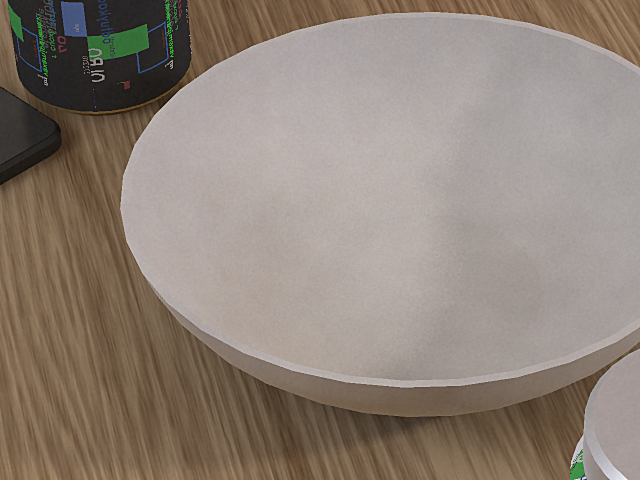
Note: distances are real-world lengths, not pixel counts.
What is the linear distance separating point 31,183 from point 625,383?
0.356 m

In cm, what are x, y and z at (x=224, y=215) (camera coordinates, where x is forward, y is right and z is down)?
(85.6, -3.2, -0.8)

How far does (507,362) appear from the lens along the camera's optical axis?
0.812 m

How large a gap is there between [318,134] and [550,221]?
0.088 meters

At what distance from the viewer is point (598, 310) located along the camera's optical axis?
823mm

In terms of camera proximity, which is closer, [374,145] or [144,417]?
[144,417]

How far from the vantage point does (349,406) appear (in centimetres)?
76.0

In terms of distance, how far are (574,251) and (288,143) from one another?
10.8 cm

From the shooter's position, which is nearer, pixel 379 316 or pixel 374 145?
pixel 379 316

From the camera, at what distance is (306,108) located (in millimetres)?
884

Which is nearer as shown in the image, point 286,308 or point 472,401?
point 472,401

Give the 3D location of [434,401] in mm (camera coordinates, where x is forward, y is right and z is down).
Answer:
(747, 34, 48)

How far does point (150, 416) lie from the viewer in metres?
0.805

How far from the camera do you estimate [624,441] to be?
0.582 metres

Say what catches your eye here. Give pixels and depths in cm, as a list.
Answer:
- bowl (400, 211): 87.4 cm

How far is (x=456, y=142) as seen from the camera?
34.90 inches

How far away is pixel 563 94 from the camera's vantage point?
0.876 metres

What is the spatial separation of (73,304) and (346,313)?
0.306 ft
